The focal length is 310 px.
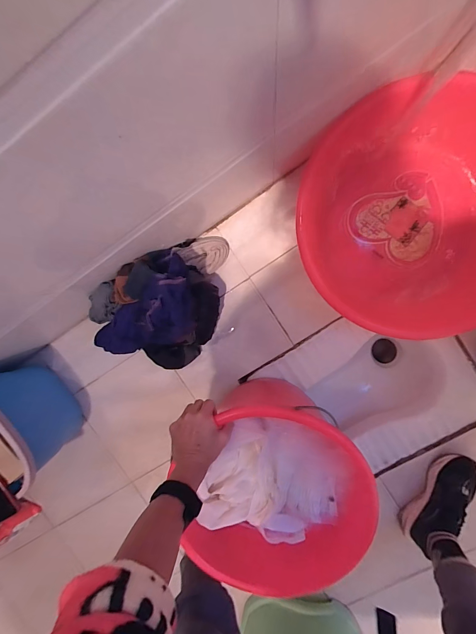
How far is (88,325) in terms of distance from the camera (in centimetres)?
85.0

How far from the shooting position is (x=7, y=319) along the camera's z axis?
539mm

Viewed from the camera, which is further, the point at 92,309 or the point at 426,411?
the point at 426,411

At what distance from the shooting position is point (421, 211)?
0.733 m

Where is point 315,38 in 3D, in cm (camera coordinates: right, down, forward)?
(8.1, -29.2, 32.7)

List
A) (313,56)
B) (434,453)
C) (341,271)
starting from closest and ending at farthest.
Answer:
(313,56) < (341,271) < (434,453)

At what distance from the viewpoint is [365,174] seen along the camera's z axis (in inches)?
27.66

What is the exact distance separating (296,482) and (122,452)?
64.1 centimetres

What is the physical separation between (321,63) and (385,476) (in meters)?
0.964

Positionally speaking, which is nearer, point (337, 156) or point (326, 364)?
point (337, 156)

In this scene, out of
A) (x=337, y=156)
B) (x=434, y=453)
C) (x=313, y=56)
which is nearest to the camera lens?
(x=313, y=56)

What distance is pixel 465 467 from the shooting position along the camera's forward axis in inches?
29.93

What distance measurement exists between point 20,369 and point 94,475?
16.33 inches

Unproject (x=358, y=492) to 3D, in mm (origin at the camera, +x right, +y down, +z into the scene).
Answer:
(213, 310, 554)

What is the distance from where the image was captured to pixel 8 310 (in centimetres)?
52.8

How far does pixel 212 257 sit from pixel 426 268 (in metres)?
0.509

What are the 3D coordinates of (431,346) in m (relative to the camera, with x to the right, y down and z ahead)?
(0.499, 0.076, 0.806)

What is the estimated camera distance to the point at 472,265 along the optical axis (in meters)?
0.716

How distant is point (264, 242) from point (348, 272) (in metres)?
0.215

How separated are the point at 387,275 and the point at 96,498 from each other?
3.666 ft

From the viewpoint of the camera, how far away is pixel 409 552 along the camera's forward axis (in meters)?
0.892

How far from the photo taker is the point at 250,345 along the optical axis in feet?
2.731

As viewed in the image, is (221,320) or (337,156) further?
(221,320)
